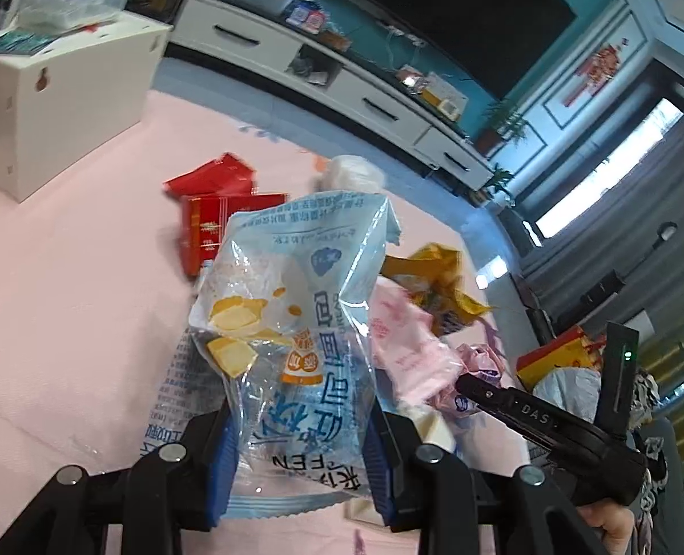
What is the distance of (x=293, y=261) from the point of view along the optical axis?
0.120 meters

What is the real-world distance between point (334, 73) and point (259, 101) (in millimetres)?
421

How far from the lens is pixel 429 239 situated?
549 millimetres

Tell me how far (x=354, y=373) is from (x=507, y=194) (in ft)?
9.729

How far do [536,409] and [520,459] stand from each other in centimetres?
23.6

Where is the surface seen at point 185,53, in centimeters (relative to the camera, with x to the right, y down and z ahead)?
(-72.6, -113.1, 134.8)

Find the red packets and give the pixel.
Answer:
(222, 214)

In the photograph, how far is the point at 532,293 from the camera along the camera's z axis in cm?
215.2

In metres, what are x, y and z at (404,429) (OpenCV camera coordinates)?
(0.017, 0.039, 0.084)

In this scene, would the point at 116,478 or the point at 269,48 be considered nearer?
the point at 116,478

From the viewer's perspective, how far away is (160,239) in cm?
25.5

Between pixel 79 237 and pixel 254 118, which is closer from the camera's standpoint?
pixel 79 237

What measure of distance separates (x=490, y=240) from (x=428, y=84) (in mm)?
1086

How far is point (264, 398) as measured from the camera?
0.097 metres

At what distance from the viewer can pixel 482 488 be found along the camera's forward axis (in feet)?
0.209

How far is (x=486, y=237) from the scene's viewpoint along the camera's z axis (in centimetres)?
221.8

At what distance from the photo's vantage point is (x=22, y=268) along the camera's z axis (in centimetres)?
16.7

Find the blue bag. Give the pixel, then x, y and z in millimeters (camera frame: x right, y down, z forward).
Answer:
(297, 333), at (-14, 17, 106)

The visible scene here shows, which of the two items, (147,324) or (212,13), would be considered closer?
(147,324)
